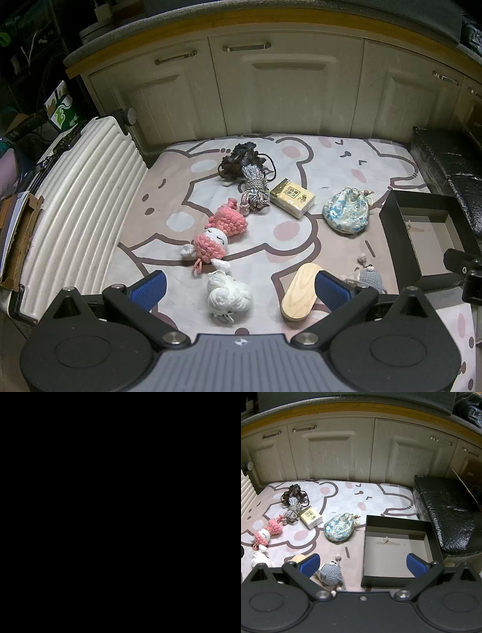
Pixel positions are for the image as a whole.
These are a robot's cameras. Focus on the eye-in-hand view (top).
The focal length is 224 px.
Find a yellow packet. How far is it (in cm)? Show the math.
Pixel: (292, 197)
Opposite edges: (274, 187), (309, 208)
Apparent span = sqrt((309 - 274)^2 + (208 - 187)^2) = 41 px
True span ≈ 7.7 cm
Distance from the camera = focal length * true span / apparent span = 224 * 7.7 / 41 = 42.1 cm
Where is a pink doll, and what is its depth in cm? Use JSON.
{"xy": [215, 235], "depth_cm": 34.7}
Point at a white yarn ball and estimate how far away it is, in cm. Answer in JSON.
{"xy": [228, 297], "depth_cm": 27.9}
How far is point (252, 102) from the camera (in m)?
0.52
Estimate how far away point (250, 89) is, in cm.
49.3
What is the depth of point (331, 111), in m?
0.50
